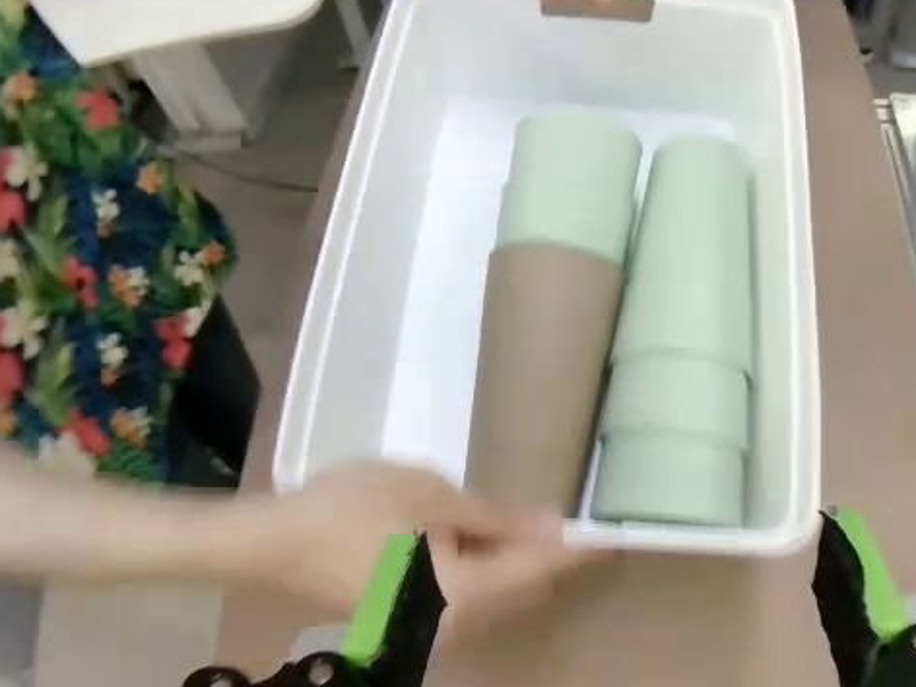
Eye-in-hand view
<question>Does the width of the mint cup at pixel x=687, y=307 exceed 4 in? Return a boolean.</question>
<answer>false</answer>
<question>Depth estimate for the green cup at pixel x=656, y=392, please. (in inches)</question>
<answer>14.4 in.</answer>
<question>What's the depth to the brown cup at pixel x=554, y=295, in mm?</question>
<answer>The brown cup at pixel x=554, y=295 sits about 395 mm away.</answer>
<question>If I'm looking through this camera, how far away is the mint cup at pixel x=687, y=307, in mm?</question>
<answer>About 380 mm.</answer>
